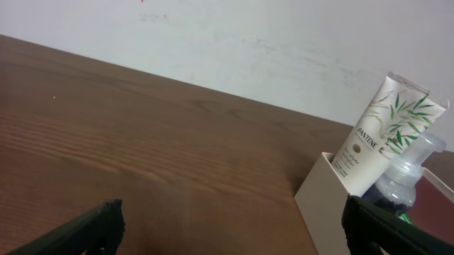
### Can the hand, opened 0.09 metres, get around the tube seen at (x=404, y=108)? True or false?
true

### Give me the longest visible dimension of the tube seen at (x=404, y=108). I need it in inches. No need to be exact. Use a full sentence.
The maximum extent of the tube seen at (x=404, y=108) is roughly 5 inches.

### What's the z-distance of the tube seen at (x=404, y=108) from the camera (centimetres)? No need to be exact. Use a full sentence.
From where the picture was taken, the tube seen at (x=404, y=108) is about 22 centimetres away.

